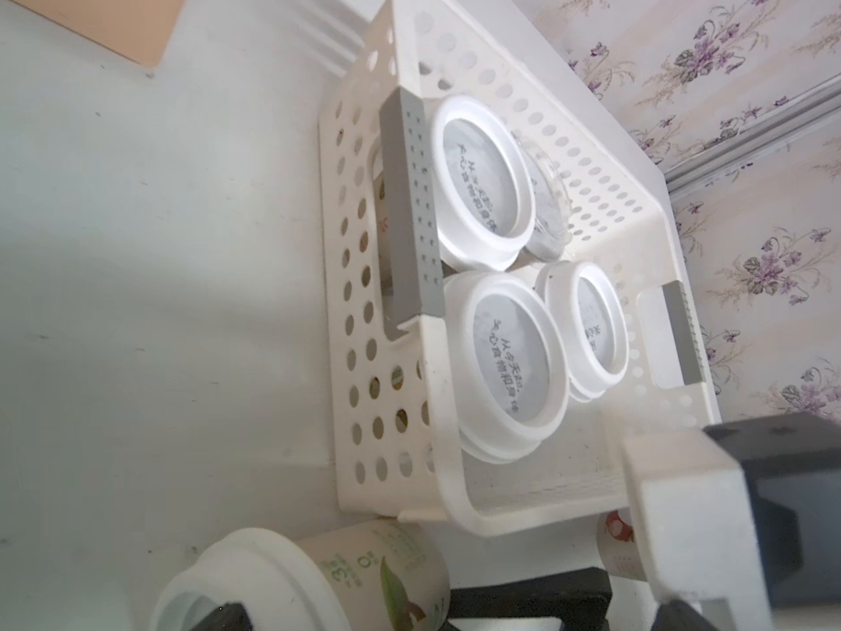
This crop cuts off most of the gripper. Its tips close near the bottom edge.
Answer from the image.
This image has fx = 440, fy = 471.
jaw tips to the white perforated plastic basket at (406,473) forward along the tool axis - 63 mm
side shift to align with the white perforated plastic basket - left 17 mm
